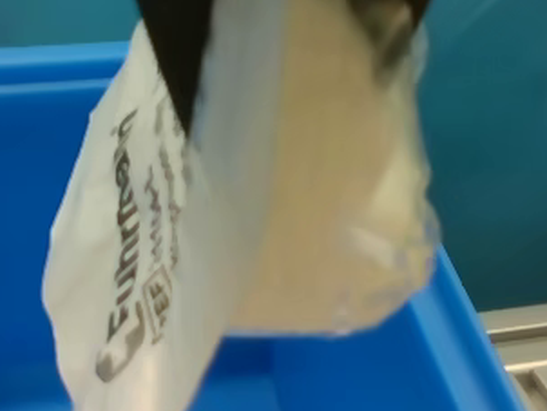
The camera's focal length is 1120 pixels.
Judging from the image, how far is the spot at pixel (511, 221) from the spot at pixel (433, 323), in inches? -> 14.0 inches
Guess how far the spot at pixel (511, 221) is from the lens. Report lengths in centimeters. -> 59.5 centimeters
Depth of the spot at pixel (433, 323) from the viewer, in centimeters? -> 25.1 centimeters
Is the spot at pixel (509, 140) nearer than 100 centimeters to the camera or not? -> yes
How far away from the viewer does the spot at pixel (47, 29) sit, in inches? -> 18.5 inches
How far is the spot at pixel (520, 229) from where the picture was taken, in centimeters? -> 59.9 centimeters
